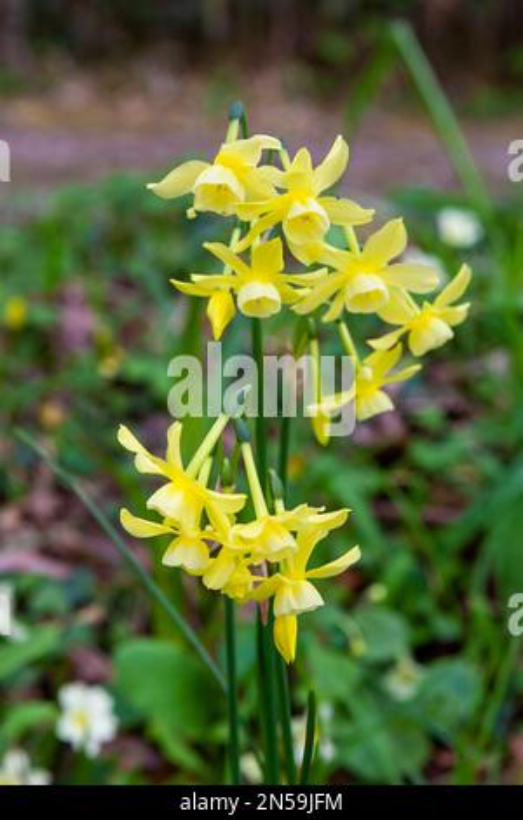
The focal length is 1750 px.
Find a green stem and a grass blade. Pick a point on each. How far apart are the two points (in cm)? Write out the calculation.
Green stem: at (265, 630), depth ~ 71.5 cm
Grass blade: at (128, 555), depth ~ 77.5 cm
Offset in the image plane ~ 6.6 cm
Depth offset = 77.5 - 71.5 = 6.0 cm
Straight-line distance = sqrt(offset in the image plane**2 + depth offset**2) = sqrt(6.6**2 + 6.0**2) = 8.9 cm
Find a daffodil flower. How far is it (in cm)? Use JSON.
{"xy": [300, 580], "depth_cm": 67.2}
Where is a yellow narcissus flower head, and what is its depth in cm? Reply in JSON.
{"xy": [246, 283], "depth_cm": 67.6}
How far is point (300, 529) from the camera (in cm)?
65.8
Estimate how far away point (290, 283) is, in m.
0.695
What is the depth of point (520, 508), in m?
1.140
